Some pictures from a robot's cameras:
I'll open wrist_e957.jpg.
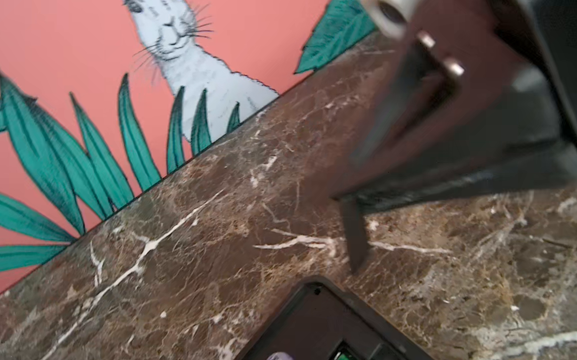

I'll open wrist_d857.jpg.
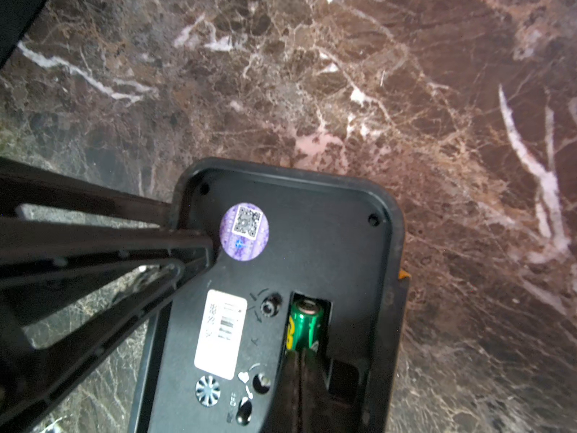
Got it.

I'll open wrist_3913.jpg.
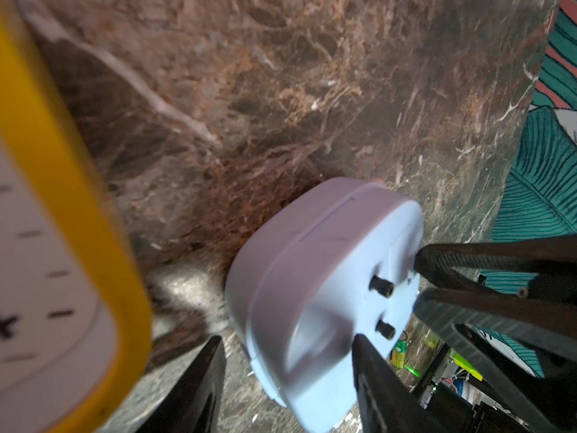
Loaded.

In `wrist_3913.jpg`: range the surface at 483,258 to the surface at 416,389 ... 0.419 m
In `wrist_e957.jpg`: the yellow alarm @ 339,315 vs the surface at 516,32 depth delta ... 0.137 m
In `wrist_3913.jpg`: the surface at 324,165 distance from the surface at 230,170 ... 0.049 m
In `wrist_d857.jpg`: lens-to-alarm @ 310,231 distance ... 0.098 m
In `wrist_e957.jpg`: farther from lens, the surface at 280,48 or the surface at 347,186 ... The surface at 280,48
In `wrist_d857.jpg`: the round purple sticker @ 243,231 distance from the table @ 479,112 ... 0.129 m
